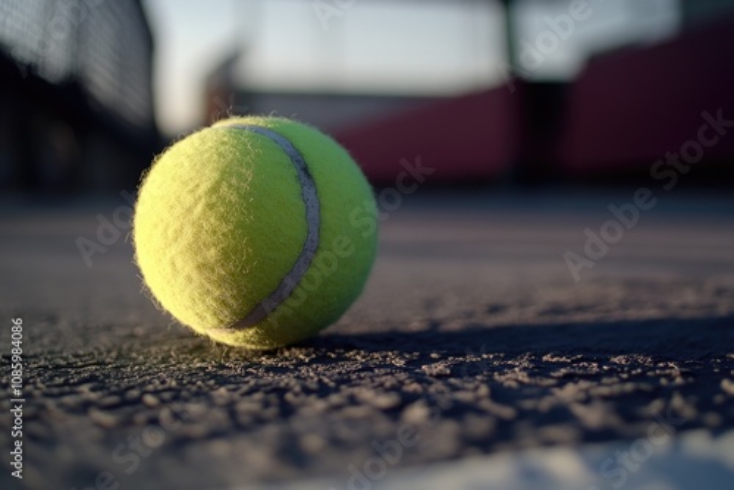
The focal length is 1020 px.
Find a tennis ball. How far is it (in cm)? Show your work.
Pixel: (256, 232)
Endpoints: (135, 229), (376, 232)
Size in pixels = √((376 − 135)² + (232 − 229)²) = 241 px
Real size ≈ 6.7 cm
Depth = focal length × real size / size in pixels = 1020 × 6.7 / 241 = 28.4 cm
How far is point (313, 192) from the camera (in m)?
0.288
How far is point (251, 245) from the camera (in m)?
0.277
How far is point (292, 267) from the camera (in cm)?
28.4
